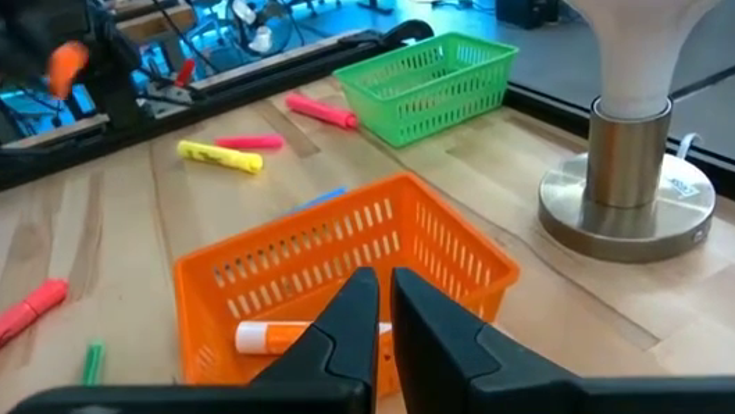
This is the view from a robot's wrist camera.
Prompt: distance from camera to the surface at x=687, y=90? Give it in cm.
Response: Depth: 215.8 centimeters.

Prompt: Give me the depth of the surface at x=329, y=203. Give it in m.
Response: It's roughly 0.275 meters from the lens.

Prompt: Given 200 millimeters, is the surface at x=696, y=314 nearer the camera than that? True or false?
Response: False

